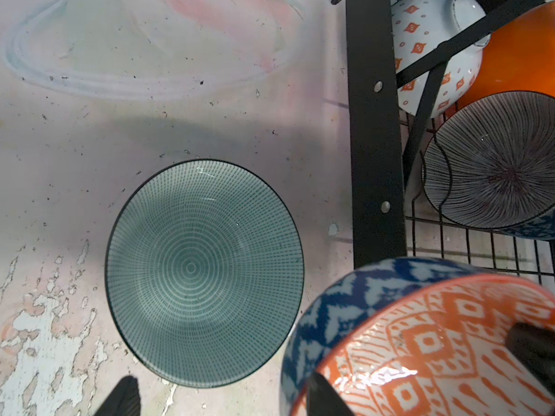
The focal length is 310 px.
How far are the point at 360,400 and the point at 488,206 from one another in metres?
0.249

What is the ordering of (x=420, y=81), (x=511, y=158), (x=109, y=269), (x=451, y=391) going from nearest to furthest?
(x=109, y=269) → (x=451, y=391) → (x=420, y=81) → (x=511, y=158)

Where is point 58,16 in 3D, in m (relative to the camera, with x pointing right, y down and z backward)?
(-0.170, -0.139, -0.215)

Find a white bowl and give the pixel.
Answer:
(421,45)

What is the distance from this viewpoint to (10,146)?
0.608 feet

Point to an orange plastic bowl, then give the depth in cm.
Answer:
(542, 54), 33.3 cm

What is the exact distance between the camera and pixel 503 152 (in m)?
0.348

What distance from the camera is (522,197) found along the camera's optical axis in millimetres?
330

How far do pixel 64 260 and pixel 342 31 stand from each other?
34.5 cm

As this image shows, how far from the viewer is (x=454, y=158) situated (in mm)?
364

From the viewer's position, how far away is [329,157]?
1.043 feet

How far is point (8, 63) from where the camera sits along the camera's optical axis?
0.632ft

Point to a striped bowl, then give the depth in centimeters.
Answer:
(508, 160), 34.6 centimeters

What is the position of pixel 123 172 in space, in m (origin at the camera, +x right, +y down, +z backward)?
(-0.118, -0.025, -0.220)

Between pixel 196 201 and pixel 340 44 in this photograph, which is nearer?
pixel 196 201

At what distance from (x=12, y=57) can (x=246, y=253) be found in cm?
21.5

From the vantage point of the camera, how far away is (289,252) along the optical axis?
19.7cm

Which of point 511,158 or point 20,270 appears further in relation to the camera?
point 511,158

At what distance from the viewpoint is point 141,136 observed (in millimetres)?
231

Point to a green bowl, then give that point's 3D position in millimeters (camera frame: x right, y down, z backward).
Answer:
(205, 273), at (-51, 42, -208)

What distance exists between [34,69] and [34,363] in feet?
0.630
